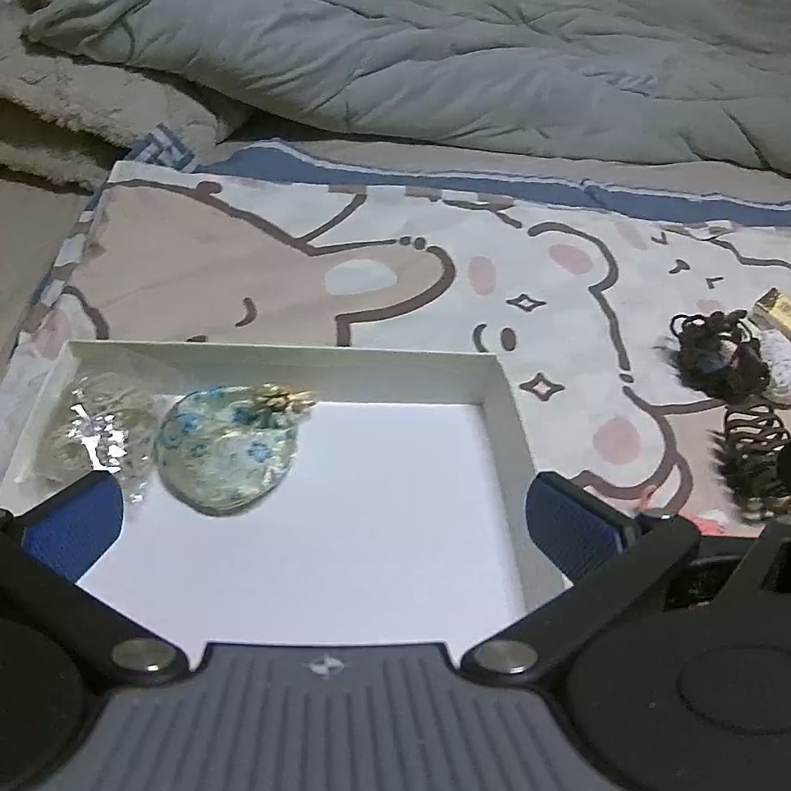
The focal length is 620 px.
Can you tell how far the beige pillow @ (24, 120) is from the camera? about 64cm
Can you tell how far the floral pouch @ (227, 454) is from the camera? about 37cm
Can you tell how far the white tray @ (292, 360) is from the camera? about 42cm
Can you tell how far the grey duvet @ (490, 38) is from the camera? about 81cm
